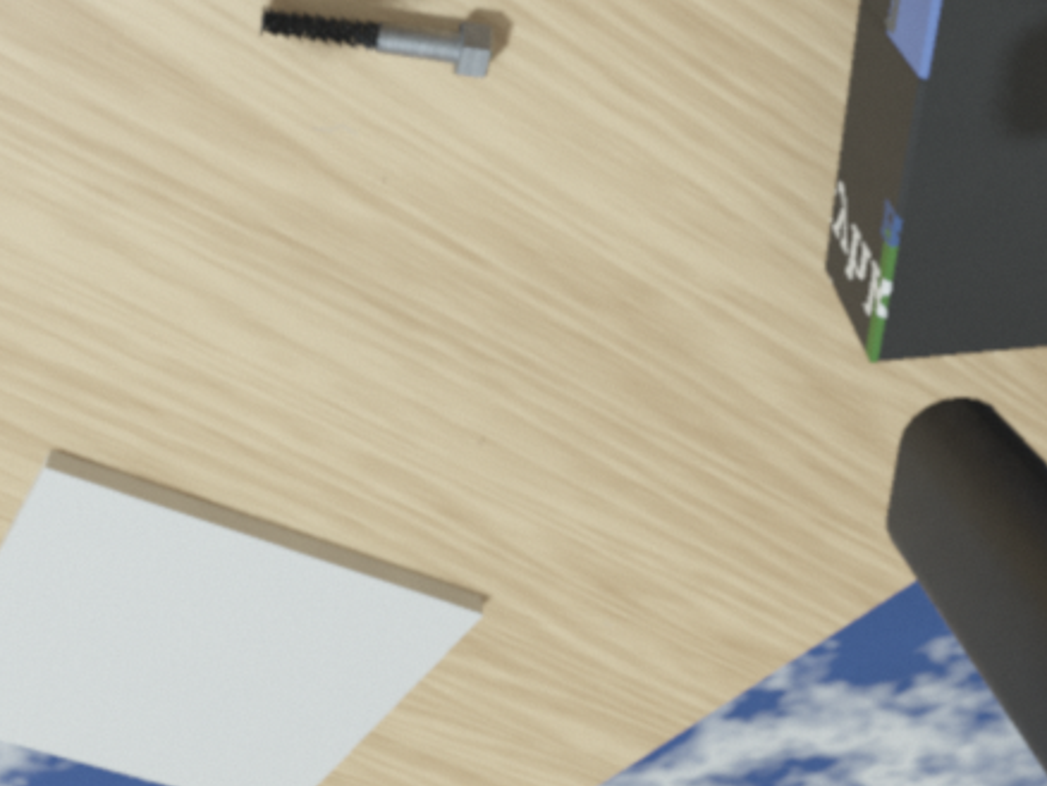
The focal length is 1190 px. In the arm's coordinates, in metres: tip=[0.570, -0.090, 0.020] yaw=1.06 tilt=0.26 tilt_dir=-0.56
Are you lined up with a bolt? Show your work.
Bolt: pixel (390, 39)
Going straight down, the gripper lands at: (380, 50)
Offset right in the image ≈ 0.002 m
Offset up in the image ≈ 0.005 m
Image right, in the arm's axes = (cos(yaw), sin(yaw)) = (cos(1.06), sin(1.06)) = (0.489, 0.872)
Image up, in the arm's axes = (-sin(yaw), cos(yaw)) = (-0.872, 0.489)
Move = offset right · image right + offset up · image up = 0.002 · (0.489, 0.872) + 0.005 · (-0.872, 0.489) = (-0.003, 0.004) m
New position = tip + move = (0.570, -0.090) + (-0.003, 0.004) = (0.567, -0.086) m
Distance to move = √((-0.003)² + 0.004²) = 0.005 m
Lined up (within 0.02 m)? 0.005 < 0.02, so yes
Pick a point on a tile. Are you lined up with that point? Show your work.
Tile: pixel (185, 641)
Going straight down, the gripper lands at: (380, 50)
Offset right in the image ≈ -0.048 m
Offset up in the image ≈ -0.147 m
Image right, in the arm's axes = (cos(yaw), sin(yaw)) = (cos(1.06), sin(1.06)) = (0.489, 0.872)
Image up, in the arm's axes = (-sin(yaw), cos(yaw)) = (-0.872, 0.489)
Move = offset right · image right + offset up · image up = -0.048 · (0.489, 0.872) + (-0.147) · (-0.872, 0.489) = (0.105, -0.114) m
New position = tip + move = (0.570, -0.090) + (0.105, -0.114) = (0.675, -0.204) m
Distance to move = √(0.105² + (-0.114)²) = 0.155 m
Lined up (within 0.02 m)? 0.155 ≥ 0.02, so no
